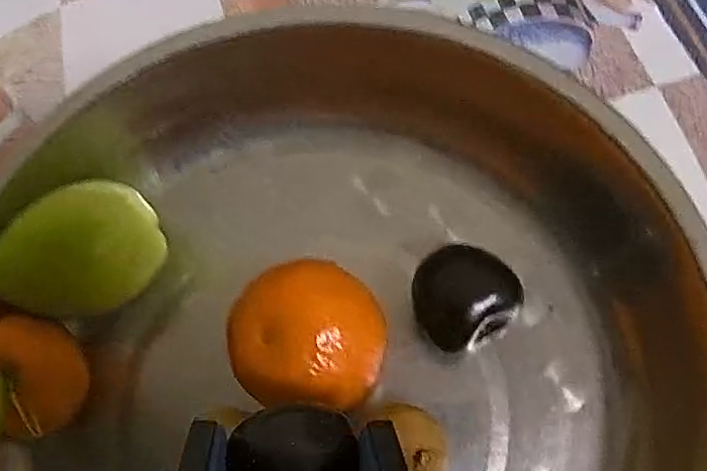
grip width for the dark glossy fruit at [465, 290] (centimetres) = 3
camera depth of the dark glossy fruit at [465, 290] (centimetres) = 15
